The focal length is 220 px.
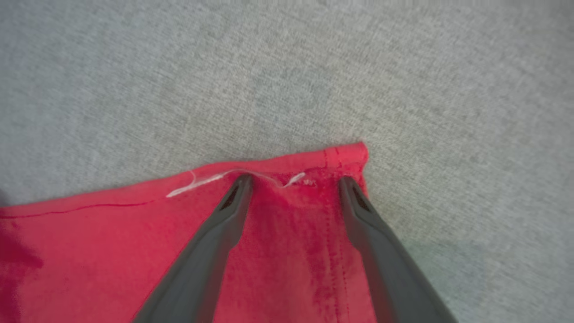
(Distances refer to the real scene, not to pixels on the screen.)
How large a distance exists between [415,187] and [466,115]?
3.6cm

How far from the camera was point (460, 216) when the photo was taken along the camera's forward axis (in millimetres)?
96

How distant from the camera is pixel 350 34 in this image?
8.8cm

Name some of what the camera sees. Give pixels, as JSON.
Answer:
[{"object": "loose white thread", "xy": [184, 189]}]

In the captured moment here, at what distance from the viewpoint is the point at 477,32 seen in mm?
86

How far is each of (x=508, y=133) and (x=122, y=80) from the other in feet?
0.563

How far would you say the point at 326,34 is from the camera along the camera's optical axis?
0.089 meters

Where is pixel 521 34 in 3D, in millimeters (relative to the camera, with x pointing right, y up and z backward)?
(98, 53, -85)

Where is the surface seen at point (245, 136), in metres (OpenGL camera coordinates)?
(-0.018, 0.011, -0.098)

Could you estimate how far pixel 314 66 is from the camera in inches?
3.58

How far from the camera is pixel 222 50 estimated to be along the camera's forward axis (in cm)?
9.3

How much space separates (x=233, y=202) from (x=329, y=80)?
0.063m

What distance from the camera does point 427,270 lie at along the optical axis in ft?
0.335

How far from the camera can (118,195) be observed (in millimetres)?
107

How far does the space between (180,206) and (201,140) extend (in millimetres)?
34
